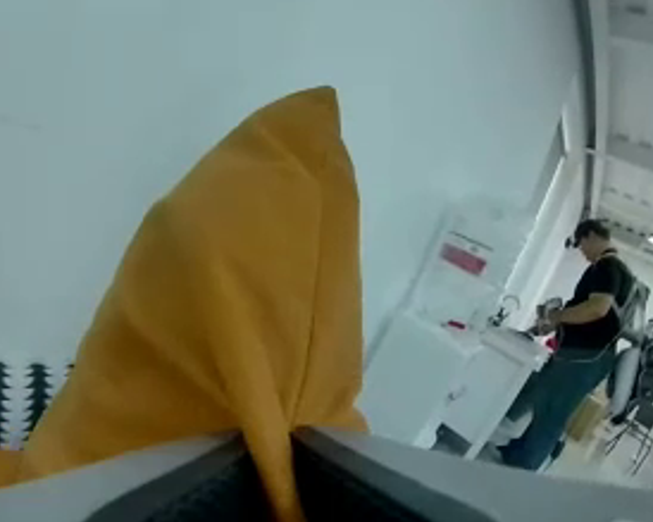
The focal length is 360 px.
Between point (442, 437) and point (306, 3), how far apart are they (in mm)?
2311

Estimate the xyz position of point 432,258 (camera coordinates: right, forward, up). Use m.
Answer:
(0.376, 1.266, 0.008)

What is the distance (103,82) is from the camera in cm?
39.7

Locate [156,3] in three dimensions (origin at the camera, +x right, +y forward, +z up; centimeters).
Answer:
(-22.8, 39.9, 36.3)

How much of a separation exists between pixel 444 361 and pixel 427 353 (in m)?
0.061

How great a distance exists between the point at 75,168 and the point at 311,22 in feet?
1.591

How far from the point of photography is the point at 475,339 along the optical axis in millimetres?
1121

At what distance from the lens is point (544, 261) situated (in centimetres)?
383.9

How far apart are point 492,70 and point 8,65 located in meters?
1.377

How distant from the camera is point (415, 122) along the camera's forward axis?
946 mm

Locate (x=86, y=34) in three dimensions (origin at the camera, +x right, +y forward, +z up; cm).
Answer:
(-30.3, 35.4, 29.8)

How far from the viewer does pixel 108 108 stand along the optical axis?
0.416 meters

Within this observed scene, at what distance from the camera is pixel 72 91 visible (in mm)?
372

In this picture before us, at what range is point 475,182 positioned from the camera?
138.7 centimetres

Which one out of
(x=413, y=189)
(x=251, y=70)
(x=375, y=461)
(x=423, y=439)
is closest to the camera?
(x=375, y=461)

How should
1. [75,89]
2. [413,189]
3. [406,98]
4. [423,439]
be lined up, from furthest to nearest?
[423,439] → [413,189] → [406,98] → [75,89]

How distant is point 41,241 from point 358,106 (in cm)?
67.5

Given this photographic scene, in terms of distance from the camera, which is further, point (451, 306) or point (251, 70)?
point (451, 306)

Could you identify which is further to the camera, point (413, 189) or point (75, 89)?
point (413, 189)

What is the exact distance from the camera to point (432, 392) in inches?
44.58

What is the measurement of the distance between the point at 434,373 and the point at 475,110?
0.893m

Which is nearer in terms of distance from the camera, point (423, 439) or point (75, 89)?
point (75, 89)

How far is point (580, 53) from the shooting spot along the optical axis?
1.978 m
